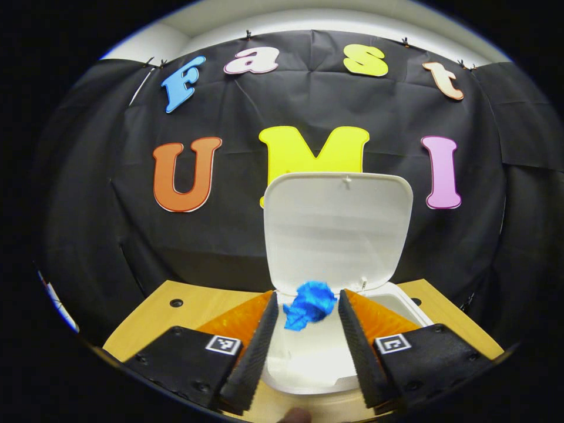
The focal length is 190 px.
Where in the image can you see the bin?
[313, 364]

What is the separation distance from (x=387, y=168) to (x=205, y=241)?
0.666 metres

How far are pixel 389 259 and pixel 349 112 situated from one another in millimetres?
536

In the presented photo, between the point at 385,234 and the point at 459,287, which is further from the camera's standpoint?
the point at 459,287

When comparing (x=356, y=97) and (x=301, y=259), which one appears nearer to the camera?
(x=301, y=259)

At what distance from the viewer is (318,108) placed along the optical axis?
51.8 centimetres

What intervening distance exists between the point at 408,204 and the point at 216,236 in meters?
0.556

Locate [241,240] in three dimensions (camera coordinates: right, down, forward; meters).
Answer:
(-0.134, 0.105, 0.591)

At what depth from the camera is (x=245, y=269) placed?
604 mm

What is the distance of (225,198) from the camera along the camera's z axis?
22.86 inches

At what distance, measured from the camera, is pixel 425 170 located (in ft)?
1.607

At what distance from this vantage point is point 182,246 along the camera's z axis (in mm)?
610

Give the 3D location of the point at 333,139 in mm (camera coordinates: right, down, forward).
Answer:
(152, -256, 528)

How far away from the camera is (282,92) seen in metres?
0.518

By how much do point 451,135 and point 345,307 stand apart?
0.758 meters

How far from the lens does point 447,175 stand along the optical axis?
46.2 centimetres

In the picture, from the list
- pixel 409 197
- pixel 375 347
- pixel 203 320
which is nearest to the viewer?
pixel 375 347

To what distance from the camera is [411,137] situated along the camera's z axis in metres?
0.489
